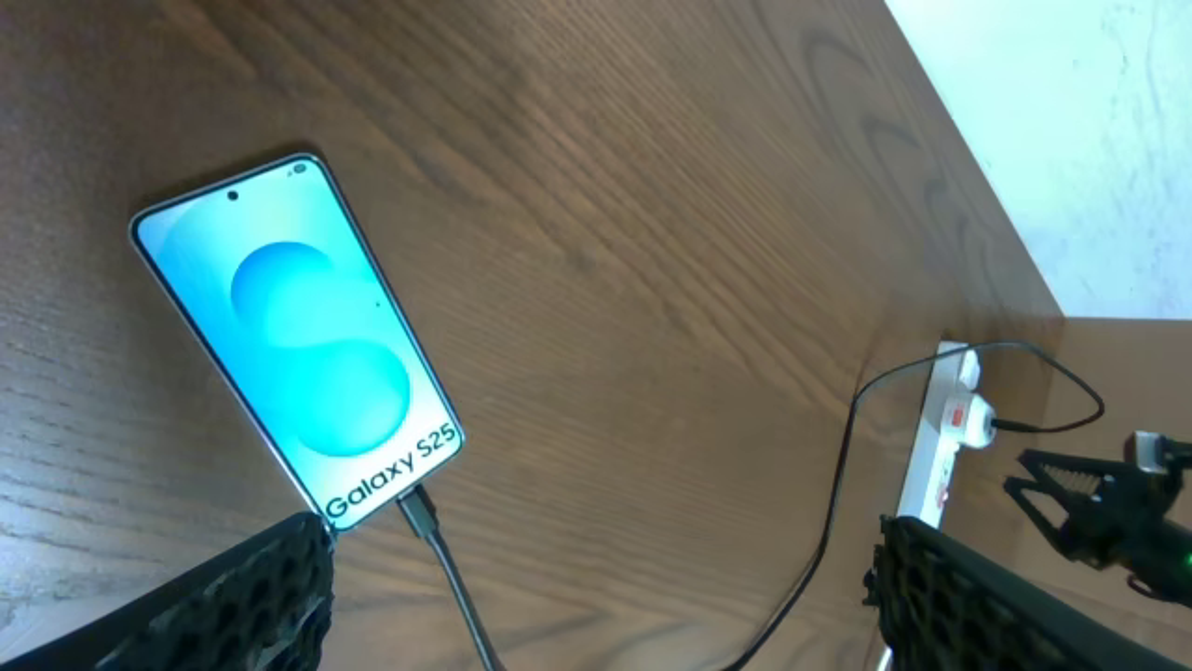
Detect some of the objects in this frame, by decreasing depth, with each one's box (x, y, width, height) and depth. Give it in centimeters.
1. white power strip: [898, 341, 82, 186], 61.8 cm
2. white plug adapter: [941, 390, 55, 59], 59.9 cm
3. black charging cable: [399, 341, 705, 330], 28.1 cm
4. smartphone: [130, 155, 334, 376], 22.9 cm

